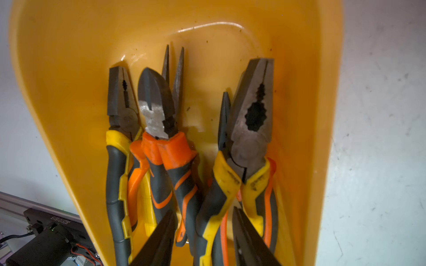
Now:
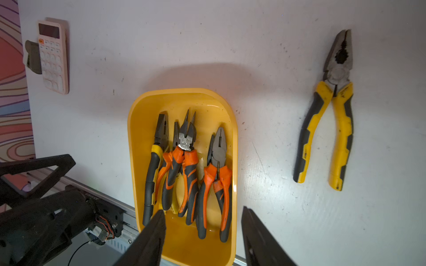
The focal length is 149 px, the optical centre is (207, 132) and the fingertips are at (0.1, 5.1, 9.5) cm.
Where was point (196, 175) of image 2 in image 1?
[192, 182]
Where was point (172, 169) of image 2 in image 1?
[153, 174]
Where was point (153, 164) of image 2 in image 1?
[115, 168]
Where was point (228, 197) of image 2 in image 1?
[270, 209]
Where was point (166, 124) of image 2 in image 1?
[127, 86]
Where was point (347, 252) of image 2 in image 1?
out of view
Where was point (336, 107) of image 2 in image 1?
out of view
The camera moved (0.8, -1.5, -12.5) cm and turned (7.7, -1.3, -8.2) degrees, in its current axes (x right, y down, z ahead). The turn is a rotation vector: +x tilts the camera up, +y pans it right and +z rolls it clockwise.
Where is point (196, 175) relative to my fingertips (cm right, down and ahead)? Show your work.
Match in image 1: (192, 182)
Lens distortion: small, but non-square pixels can throw off triangulation
Depth by eye ≈ 23.9 cm
Right of the camera ≈ -1.8 cm
Down from the camera ≈ 6.3 cm
From the fingertips = (right, down, depth) - fingertips = (-1.8, 6.3, 23.9) - (0.1, 5.1, 9.5) = (-1.9, 1.2, 14.4) cm
Between the fingers? no
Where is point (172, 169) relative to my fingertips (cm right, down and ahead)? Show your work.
Match in image 1: (153, 174)
Lens distortion: small
Corrected for the turn = (153, 174) rotated by (-7.7, 1.3, 8.2) degrees = (147, 188)
Parallax in x = 147 - 172 = -25 px
Pixels from centre = 147 - 207 = -60 px
Depth = (focal length × move right - pixels from centre × move ahead) / parallax = (149 × 0.8 - (-60) × (-12.5)) / (-25) = (119.2 - 750) / (-25) = -630.8 / (-25) = 25.2 cm
Right of the camera ≈ -5.9 cm
Down from the camera ≈ 5.8 cm
From the fingertips = (right, down, depth) - fingertips = (-5.9, 5.8, 25.2) - (0.1, 5.1, 9.5) = (-6.0, 0.7, 15.7) cm
Between the fingers? no
